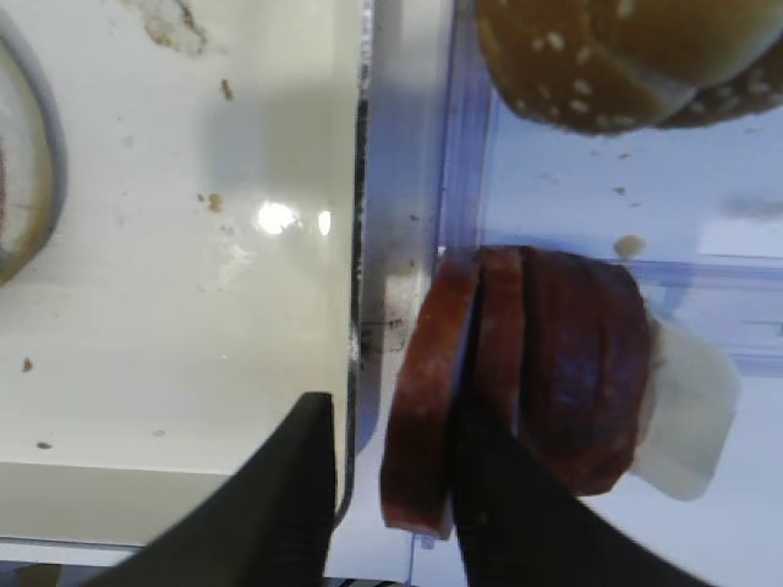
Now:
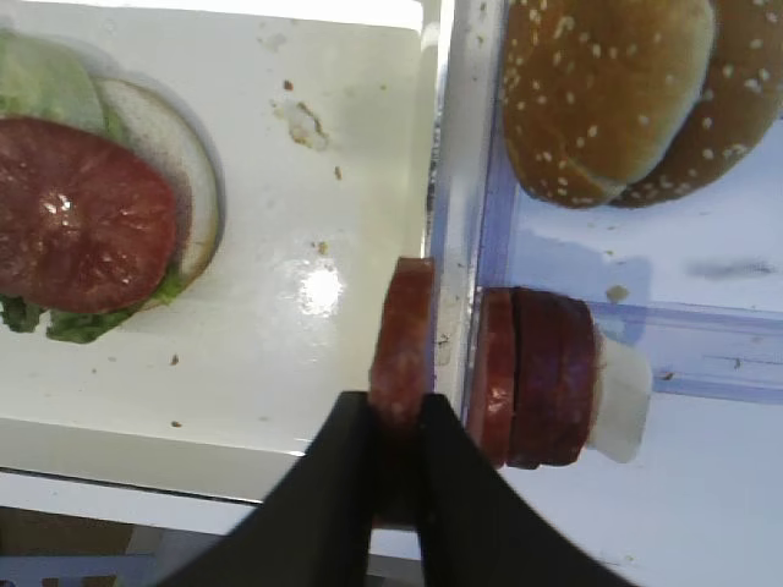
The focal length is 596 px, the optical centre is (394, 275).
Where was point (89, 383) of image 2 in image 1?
out of view
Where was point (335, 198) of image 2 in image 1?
[226, 128]
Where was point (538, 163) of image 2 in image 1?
[538, 55]
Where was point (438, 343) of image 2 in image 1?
[388, 322]
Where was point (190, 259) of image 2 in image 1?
[9, 230]
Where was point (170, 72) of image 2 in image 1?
out of view
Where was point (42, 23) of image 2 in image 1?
out of view
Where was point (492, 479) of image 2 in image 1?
on the gripper
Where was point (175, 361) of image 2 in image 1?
[28, 367]
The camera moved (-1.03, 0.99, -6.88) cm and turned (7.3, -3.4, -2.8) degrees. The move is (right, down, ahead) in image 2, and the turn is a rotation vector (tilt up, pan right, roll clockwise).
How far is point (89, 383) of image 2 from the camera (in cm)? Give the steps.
Same point in image 1: out of view, so can't triangulate
Estimated depth ≈ 26.6 cm
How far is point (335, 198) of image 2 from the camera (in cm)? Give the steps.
Same point in image 1: (226, 128)
Lens distortion: small
Corrected for the turn = (226, 128) rotated by (-7.3, 3.4, 2.8) degrees = (272, 201)
Shift in x = 272 - 335 = -63 px
Pixels from centre = 272 - 394 = -122 px
Depth = (focal length · move right - pixels from centre · move ahead) / shift = (596 · (-1.03) - (-122) · (-6.88)) / (-63) = (-613.88 - 839.36) / (-63) = -1453.24 / (-63) = 23.1 cm
